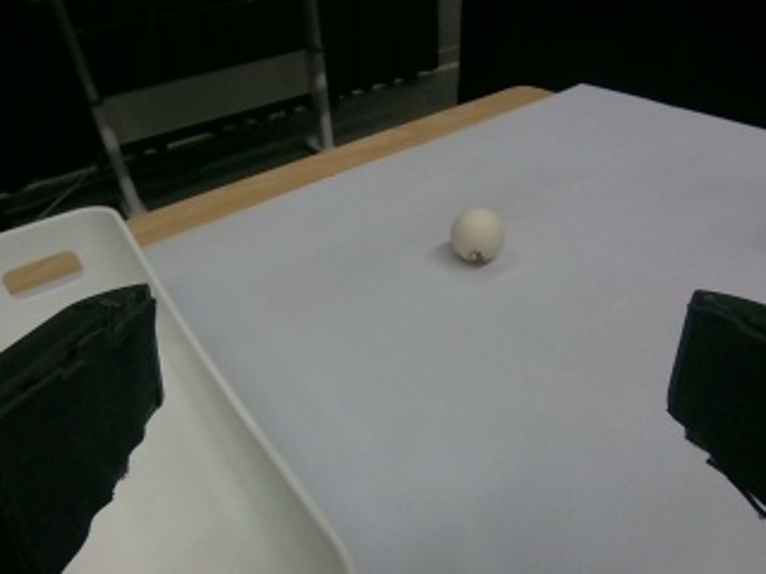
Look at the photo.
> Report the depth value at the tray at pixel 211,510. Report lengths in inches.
From where the picture was taken, the tray at pixel 211,510 is about 9.8 in away.
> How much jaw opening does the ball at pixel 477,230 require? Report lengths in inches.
The ball at pixel 477,230 has a width of 1.5 in.
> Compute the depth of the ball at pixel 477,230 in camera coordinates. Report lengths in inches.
From where the picture was taken, the ball at pixel 477,230 is about 14.8 in away.
